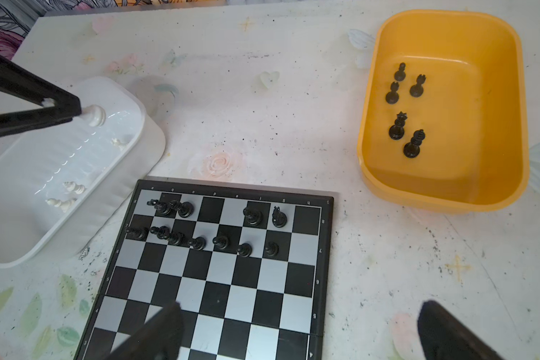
- In the left-right direction, how far is the yellow tub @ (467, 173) from the fingers? Tell me briefly.
- Just about 210 millimeters to the right.
- Forward gap along the approach axis between gripper tips and the yellow tub? Tell me briefly.
- About 206 millimeters along the axis.
- How far does the black-and-silver checked chessboard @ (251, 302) sit to either side of the jaws? Tell me briefly.
- Maybe 53 millimeters to the left.
